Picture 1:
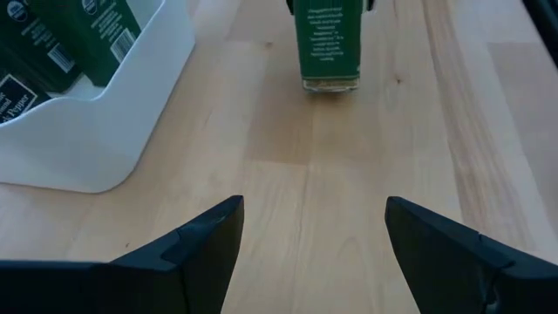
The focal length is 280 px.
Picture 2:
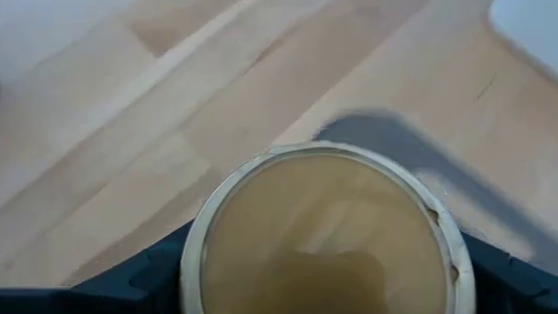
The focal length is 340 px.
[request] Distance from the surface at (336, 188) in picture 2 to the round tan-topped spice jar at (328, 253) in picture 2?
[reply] 1.6 cm
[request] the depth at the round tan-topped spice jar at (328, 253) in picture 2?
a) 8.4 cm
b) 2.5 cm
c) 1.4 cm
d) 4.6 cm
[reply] a
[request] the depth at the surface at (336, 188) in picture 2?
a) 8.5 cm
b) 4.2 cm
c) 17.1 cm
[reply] a
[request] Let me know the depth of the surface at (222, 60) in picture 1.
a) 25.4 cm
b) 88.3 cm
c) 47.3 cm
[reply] a
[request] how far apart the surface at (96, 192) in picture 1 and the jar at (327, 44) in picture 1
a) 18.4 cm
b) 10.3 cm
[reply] a
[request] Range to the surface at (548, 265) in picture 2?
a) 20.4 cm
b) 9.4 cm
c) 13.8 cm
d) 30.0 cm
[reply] a
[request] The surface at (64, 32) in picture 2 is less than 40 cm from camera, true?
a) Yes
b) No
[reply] a
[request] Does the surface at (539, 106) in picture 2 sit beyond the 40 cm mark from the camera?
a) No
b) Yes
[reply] a
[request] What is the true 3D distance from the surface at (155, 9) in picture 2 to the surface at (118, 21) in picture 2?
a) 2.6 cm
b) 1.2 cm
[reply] a
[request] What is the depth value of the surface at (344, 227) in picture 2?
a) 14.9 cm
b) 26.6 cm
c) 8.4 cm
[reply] c
